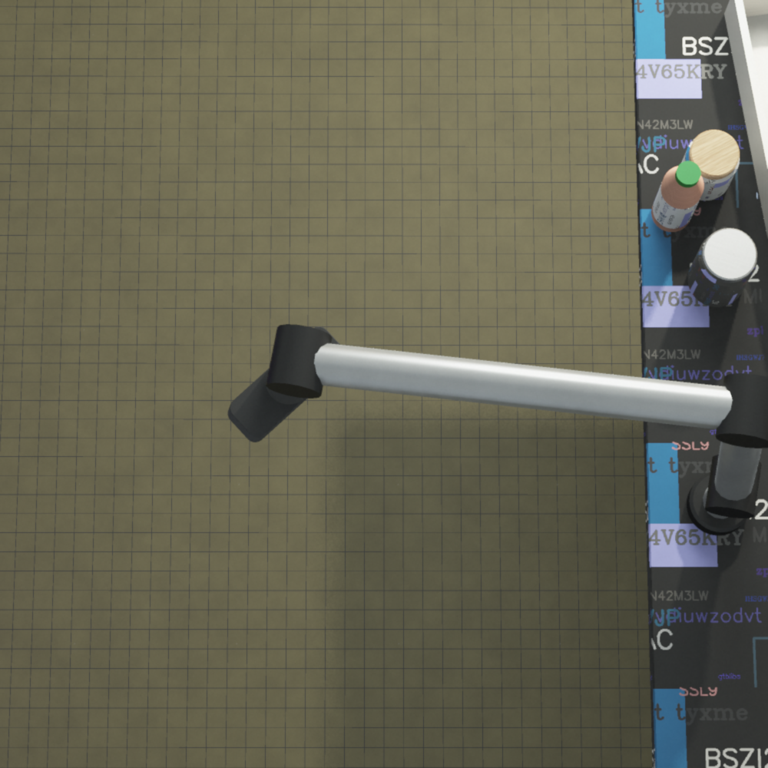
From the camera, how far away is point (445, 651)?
3.641 metres

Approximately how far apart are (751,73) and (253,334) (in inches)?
45.84

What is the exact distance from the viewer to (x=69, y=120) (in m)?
3.840

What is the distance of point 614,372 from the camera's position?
3746 millimetres

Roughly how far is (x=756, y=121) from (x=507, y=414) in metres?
0.981

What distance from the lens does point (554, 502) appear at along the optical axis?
3.696 meters

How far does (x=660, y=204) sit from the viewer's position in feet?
9.282

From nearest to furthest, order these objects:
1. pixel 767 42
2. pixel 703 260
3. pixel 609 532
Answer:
pixel 703 260, pixel 767 42, pixel 609 532

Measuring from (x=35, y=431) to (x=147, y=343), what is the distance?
0.764ft

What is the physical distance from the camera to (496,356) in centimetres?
375.1

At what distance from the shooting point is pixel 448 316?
3766mm

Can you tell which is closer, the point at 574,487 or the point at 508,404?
the point at 508,404

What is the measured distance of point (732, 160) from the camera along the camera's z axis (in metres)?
2.818

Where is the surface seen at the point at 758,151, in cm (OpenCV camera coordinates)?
(47.6, -29.5, 287.8)

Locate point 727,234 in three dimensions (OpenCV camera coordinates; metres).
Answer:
(0.420, -0.183, 2.768)

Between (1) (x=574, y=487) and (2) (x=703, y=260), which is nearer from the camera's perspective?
(2) (x=703, y=260)

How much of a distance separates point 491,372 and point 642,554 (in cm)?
141.8

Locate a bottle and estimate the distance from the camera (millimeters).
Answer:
[677,196], 2776 millimeters
